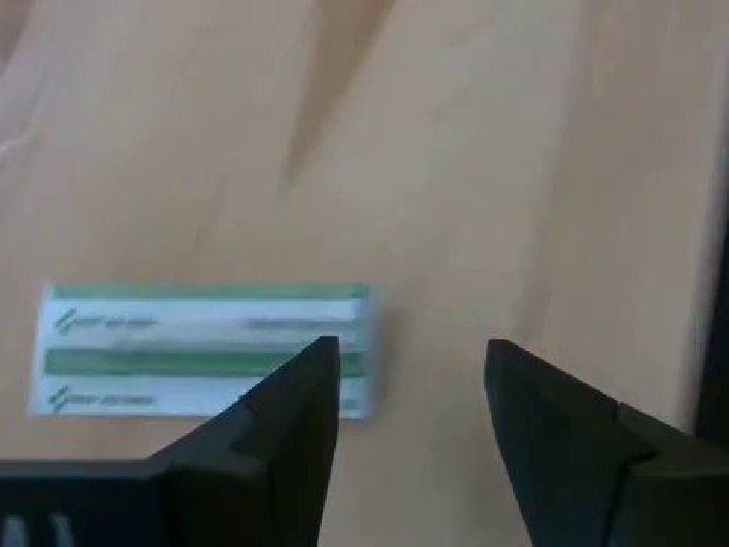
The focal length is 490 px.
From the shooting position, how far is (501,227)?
0.143m

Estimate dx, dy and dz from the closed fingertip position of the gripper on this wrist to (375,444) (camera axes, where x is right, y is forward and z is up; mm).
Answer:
(-10, 23, -26)

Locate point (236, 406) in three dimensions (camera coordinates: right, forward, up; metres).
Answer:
(-0.018, 0.071, -0.019)

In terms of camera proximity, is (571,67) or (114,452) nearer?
(114,452)

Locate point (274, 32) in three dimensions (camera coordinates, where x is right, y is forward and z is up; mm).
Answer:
(-27, 148, 72)

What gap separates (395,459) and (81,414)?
84 mm

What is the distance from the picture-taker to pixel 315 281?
0.452ft

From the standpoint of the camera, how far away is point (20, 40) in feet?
0.474

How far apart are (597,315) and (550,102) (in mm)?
66

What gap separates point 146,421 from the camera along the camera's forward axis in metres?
0.130

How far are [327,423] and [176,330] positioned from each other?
0.063 meters

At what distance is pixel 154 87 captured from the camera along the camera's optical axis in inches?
5.67

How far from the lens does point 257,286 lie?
137 millimetres

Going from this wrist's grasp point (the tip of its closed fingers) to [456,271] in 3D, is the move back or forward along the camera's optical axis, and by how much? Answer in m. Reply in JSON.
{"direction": "forward", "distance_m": 0.031}

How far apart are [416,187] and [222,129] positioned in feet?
0.192

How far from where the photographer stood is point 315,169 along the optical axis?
14.3 cm

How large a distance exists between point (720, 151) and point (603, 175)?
40 millimetres

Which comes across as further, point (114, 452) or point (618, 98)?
point (618, 98)

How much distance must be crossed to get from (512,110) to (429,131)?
27 millimetres

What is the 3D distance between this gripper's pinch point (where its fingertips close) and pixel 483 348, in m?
0.035

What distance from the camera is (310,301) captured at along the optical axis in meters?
0.134

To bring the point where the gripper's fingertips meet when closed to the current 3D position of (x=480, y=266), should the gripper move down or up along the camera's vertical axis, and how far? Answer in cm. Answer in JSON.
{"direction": "up", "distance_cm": 2.2}

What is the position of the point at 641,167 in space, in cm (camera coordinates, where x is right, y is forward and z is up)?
(8.5, 14.7, 3.2)

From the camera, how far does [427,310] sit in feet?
0.453
